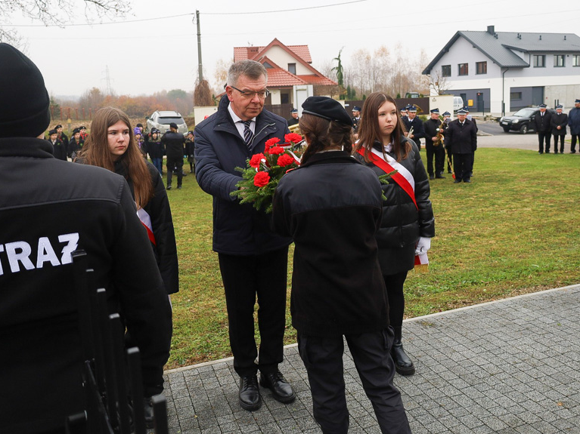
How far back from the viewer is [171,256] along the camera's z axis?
4086 mm

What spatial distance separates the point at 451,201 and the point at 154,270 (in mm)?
11632

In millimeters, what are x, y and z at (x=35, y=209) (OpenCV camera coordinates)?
(-752, -22, 1734)

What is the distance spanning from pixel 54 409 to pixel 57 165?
0.77 m

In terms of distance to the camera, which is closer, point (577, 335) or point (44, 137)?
point (44, 137)

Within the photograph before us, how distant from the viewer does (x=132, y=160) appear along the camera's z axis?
400 centimetres

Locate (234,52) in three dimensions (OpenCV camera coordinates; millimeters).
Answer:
(-4609, -13760, 49096)

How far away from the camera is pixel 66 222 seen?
1.78 m

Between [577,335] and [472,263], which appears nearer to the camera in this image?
[577,335]

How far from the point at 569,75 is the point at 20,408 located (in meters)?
74.4

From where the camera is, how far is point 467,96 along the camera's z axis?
65849mm

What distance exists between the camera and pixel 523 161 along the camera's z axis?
20.9 meters

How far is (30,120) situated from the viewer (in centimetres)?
182

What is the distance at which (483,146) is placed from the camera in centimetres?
2892

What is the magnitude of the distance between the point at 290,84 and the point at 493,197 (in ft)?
110

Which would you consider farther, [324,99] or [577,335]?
[577,335]

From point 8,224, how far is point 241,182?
6.71 feet

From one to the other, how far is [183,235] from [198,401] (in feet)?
22.0

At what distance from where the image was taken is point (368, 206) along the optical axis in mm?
3106

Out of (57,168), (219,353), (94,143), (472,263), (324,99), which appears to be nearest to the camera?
(57,168)

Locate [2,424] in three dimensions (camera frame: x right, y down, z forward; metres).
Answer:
(-0.88, 0.64, 1.80)

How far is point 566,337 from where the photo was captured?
500 centimetres

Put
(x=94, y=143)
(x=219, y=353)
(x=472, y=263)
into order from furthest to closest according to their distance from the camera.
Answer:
(x=472, y=263) > (x=219, y=353) > (x=94, y=143)
